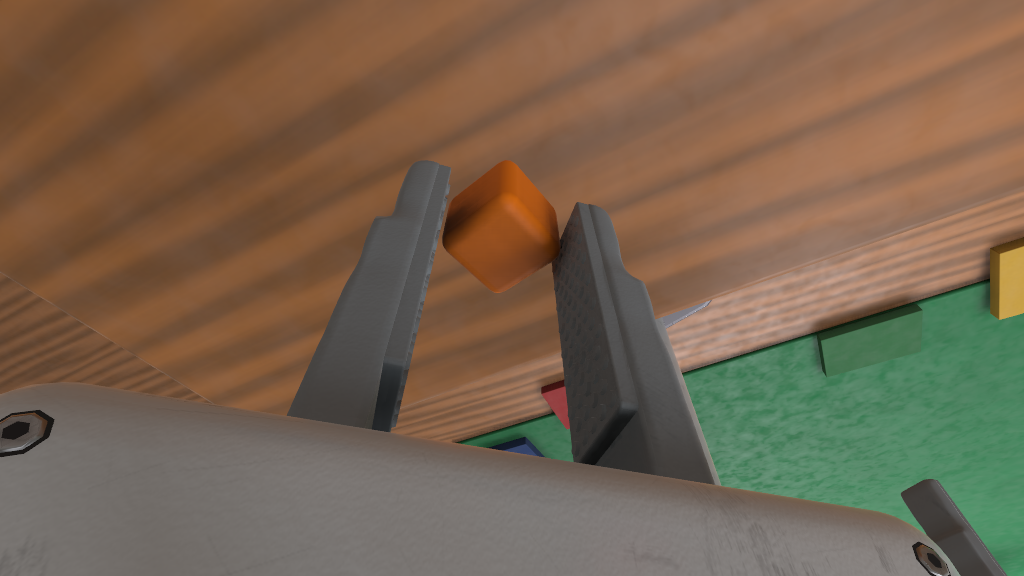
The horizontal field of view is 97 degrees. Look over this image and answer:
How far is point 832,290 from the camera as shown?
4.526 feet

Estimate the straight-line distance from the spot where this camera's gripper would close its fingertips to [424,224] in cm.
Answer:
4.9

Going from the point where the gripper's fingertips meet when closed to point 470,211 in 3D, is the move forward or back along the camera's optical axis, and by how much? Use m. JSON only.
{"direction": "back", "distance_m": 0.020}

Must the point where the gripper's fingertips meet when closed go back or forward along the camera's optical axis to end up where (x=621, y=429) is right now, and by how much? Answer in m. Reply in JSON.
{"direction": "back", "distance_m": 0.062}

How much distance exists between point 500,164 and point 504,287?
3.5 centimetres

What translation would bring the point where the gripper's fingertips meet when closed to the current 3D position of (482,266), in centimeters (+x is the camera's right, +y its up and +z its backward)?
(-0.6, -2.3, 1.5)

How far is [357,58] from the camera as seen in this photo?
11.17 inches

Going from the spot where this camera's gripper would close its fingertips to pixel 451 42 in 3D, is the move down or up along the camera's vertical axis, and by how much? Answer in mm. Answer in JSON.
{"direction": "up", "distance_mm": 120}

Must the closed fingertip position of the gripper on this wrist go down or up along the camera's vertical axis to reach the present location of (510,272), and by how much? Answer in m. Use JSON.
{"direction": "down", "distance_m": 0.024}

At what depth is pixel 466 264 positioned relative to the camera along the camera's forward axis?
5.06 inches

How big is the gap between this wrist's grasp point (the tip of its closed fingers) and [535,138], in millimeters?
189

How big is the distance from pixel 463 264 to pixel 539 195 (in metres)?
0.031

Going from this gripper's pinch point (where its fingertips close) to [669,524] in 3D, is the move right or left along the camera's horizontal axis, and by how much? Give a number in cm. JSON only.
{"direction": "right", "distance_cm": 1.9}

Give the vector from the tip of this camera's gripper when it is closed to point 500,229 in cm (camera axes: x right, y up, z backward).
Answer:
(-0.1, -1.3, 2.3)

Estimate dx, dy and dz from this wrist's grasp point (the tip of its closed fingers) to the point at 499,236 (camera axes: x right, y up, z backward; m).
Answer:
(-0.001, -0.015, 0.021)

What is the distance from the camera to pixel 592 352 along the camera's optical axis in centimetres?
9.2

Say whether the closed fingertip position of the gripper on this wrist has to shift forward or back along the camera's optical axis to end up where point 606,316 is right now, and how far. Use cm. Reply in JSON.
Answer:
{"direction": "back", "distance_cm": 5.0}

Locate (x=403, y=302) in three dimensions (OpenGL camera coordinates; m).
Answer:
(-0.019, -0.003, -0.080)

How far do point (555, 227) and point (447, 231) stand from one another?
0.102 ft

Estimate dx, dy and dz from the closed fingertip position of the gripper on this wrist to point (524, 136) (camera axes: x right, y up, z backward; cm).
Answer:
(1.1, 7.6, -17.2)
